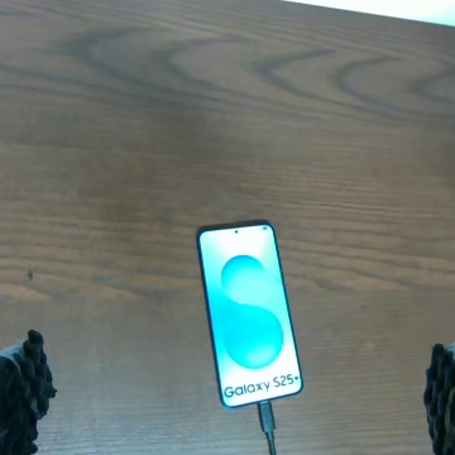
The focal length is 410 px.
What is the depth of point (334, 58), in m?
0.485
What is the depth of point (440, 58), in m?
0.527
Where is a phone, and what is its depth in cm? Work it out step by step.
Pixel: (257, 360)
Endpoints: (235, 224), (263, 400)
Span in the image = sqrt((263 - 235)**2 + (400 - 224)**2) = 178 px
Actual span ~ 15.8 cm
Depth = focal length * actual span / span in the image = 410 * 15.8 / 178 = 36.4 cm
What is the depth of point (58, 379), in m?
0.327
